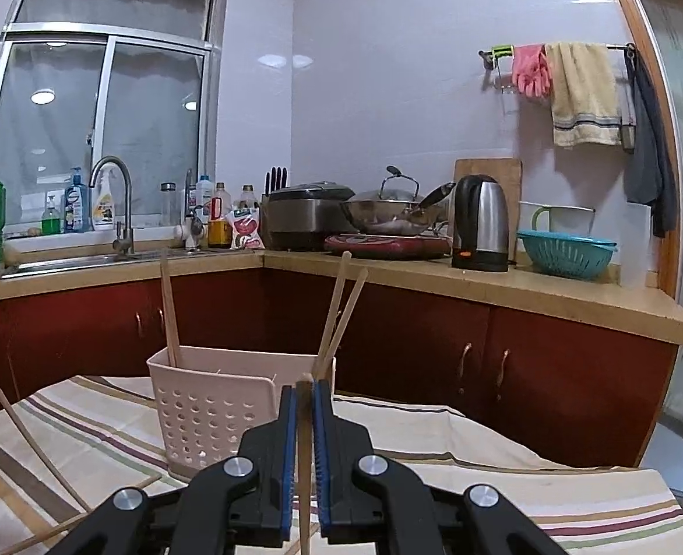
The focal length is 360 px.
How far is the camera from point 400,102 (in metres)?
1.37

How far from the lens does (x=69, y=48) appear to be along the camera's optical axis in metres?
1.05

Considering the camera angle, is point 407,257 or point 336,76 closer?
point 407,257

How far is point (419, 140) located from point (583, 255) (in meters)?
0.81

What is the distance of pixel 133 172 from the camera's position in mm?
1411

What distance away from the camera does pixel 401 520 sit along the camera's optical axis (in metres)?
0.06

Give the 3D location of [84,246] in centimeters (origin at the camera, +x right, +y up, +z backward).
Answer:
(-99.0, 14.2, -112.8)

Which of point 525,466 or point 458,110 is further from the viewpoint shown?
point 458,110

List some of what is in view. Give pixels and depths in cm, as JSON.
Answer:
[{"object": "pale pink perforated basket", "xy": [209, 415], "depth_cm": 31.0}]

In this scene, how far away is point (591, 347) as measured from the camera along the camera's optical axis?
49.7cm

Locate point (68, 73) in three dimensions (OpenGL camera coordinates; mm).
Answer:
(-1216, 1002, -1093)

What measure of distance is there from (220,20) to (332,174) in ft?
3.55

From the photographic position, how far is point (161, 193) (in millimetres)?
1485

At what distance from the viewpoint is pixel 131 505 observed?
2.17 inches

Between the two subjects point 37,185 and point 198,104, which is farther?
point 198,104

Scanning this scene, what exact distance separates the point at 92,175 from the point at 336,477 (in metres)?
1.25

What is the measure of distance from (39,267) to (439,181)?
139.5cm

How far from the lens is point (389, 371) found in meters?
0.80
